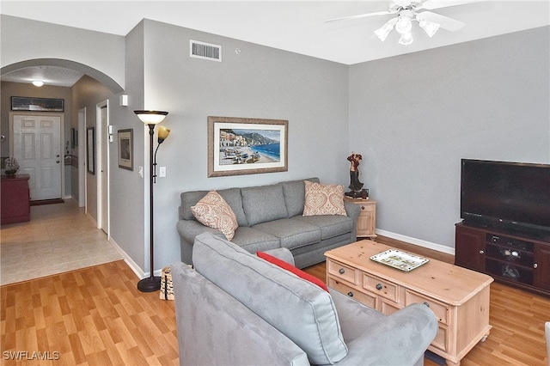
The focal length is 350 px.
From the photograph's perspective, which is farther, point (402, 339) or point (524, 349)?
point (524, 349)

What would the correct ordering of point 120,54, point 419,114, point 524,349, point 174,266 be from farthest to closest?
point 419,114
point 120,54
point 524,349
point 174,266

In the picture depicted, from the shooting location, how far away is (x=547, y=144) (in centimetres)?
367

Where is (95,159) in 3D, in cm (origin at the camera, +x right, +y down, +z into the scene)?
(-301, -40, 582)

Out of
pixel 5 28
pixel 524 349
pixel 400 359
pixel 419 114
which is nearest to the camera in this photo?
pixel 400 359

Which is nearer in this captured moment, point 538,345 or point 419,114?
point 538,345

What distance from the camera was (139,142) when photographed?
3.73 metres

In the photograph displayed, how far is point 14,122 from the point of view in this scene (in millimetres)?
7414

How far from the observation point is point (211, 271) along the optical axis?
1.84 m

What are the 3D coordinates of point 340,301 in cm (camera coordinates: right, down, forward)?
(42, 75, 220)

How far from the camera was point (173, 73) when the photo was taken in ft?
12.2

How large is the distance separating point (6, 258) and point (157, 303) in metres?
2.50

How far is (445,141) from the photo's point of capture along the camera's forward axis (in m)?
4.54

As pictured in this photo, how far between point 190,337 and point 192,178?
7.43 ft

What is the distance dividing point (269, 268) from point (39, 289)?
119 inches

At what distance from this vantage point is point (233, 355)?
1530 millimetres

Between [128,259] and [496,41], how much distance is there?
16.4 ft

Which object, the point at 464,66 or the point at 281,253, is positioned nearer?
the point at 281,253

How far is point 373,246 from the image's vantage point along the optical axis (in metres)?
3.32

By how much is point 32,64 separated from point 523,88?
5.34 meters

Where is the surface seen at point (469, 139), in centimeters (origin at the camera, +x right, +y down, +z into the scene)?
(242, -54, 430)

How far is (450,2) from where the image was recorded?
2562 millimetres

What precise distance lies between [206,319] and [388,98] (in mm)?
4440
